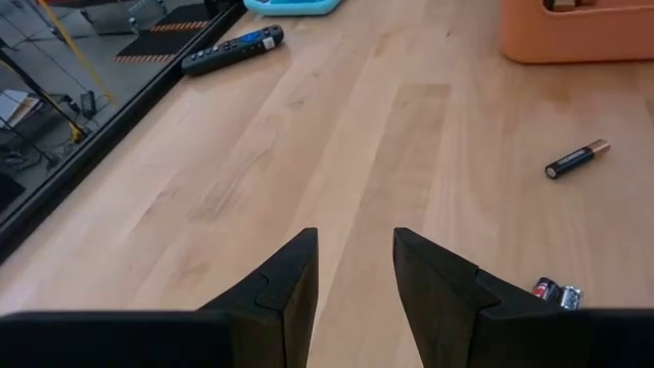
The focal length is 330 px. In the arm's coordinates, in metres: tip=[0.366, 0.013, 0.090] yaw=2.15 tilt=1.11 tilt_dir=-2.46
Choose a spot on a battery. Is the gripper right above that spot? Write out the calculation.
Battery: pixel (546, 290)
Spot straight below the gripper: (386, 342)
Gap right in the image ≈ 0.086 m
Gap up in the image ≈ 0.016 m
Image right, in the arm's axes = (cos(yaw), sin(yaw)) = (cos(2.15), sin(2.15)) = (-0.547, 0.837)
Image up, in the arm's axes = (-sin(yaw), cos(yaw)) = (-0.837, -0.547)
Move = gap right × image right + gap up × image up = 0.086 × (-0.547, 0.837) + 0.016 × (-0.837, -0.547) = (-0.060, 0.063) m
Goal = tip + move = (0.366, 0.013) + (-0.060, 0.063) = (0.306, 0.076) m
Distance to move = √((-0.060)² + 0.063²) = 0.087 m
Lined up (within 0.02 m)? 0.087 ≥ 0.02, so no
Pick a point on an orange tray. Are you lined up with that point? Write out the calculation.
Orange tray: pixel (603, 32)
Spot straight below the gripper: (386, 342)
Gap right in the image ≈ 0.196 m
Gap up in the image ≈ 0.201 m
Image right, in the arm's axes = (cos(yaw), sin(yaw)) = (cos(2.15), sin(2.15)) = (-0.547, 0.837)
Image up, in the arm's axes = (-sin(yaw), cos(yaw)) = (-0.837, -0.547)
Move = gap right × image right + gap up × image up = 0.196 × (-0.547, 0.837) + 0.201 × (-0.837, -0.547) = (-0.275, 0.054) m
Goal = tip + move = (0.366, 0.013) + (-0.275, 0.054) = (0.091, 0.067) m
Distance to move = √((-0.275)² + 0.054²) = 0.280 m
Lined up (within 0.02 m)? 0.280 ≥ 0.02, so no
